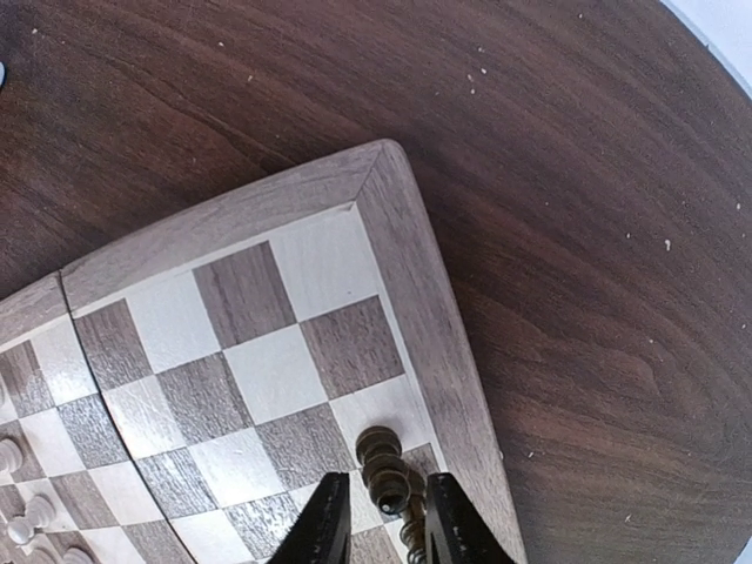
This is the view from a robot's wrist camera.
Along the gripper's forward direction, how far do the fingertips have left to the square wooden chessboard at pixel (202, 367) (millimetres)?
About 45 millimetres
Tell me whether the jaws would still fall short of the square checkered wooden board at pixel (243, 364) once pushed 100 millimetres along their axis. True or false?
False
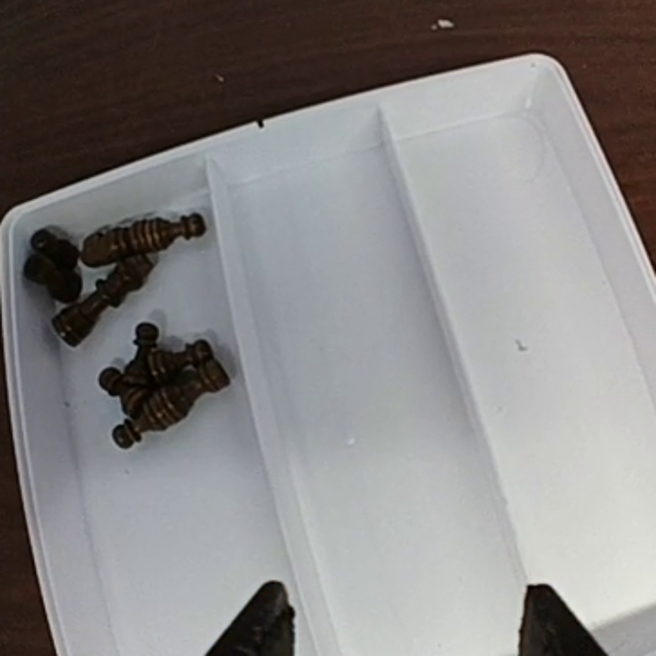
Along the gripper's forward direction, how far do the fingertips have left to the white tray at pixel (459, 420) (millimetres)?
About 141 millimetres
